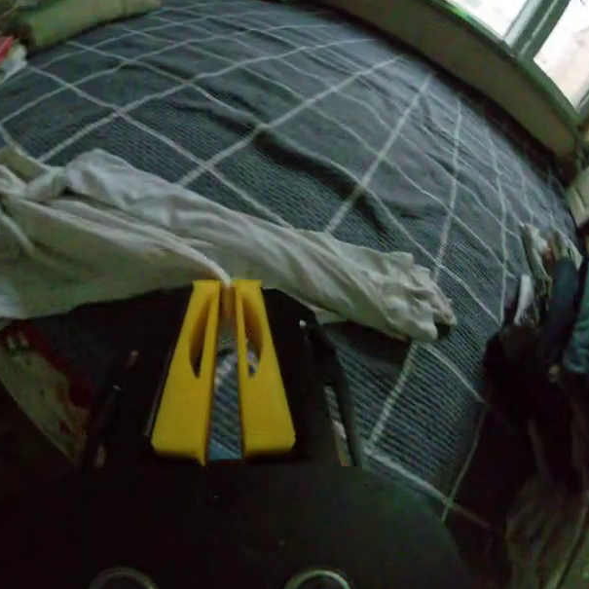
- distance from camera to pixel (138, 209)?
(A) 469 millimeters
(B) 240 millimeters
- (B)
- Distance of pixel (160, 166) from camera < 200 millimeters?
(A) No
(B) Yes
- (A)
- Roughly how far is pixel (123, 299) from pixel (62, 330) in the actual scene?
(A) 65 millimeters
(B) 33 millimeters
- (A)
